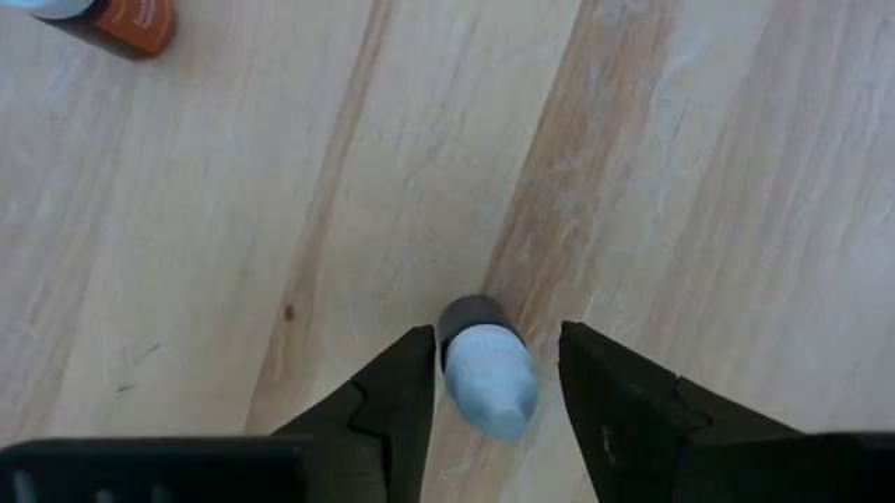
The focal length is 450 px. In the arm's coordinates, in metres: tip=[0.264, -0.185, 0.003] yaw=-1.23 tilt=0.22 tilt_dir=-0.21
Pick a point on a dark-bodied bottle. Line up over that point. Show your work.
Dark-bodied bottle: pixel (483, 377)
Spot straight below the gripper: (493, 334)
Offset right in the picture ~ -0.006 m
Offset up in the picture ~ 0.000 m
Picture right, in the arm's axes = (cos(yaw), sin(yaw)) = (cos(-1.23), sin(-1.23)) = (0.334, -0.942)
Picture up, in the arm's axes = (-sin(yaw), cos(yaw)) = (0.942, 0.334)
Move = offset right * picture right + offset up * picture up = -0.006 * (0.334, -0.942) + 0.000 * (0.942, 0.334) = (-0.002, 0.006) m
Goal = tip + move = (0.264, -0.185) + (-0.002, 0.006) = (0.262, -0.179) m
Length of the move = sqrt((-0.002)**2 + 0.006**2) = 0.006 m
Lined up to begin with (within 0.02 m)? 0.006 < 0.02, so yes
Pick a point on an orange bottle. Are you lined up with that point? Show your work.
Orange bottle: pixel (127, 21)
Spot straight below the gripper: (493, 334)
Offset right in the picture ~ -0.076 m
Offset up in the picture ~ 0.069 m
Picture right, in the arm's axes = (cos(yaw), sin(yaw)) = (cos(-1.23), sin(-1.23)) = (0.334, -0.942)
Picture up, in the arm's axes = (-sin(yaw), cos(yaw)) = (0.942, 0.334)
Move = offset right * picture right + offset up * picture up = -0.076 * (0.334, -0.942) + 0.069 * (0.942, 0.334) = (0.040, 0.095) m
Goal = tip + move = (0.264, -0.185) + (0.040, 0.095) = (0.304, -0.090) m
Length of the move = sqrt(0.040**2 + 0.095**2) = 0.103 m
Lined up (within 0.02 m)? 0.103 >= 0.02, so no
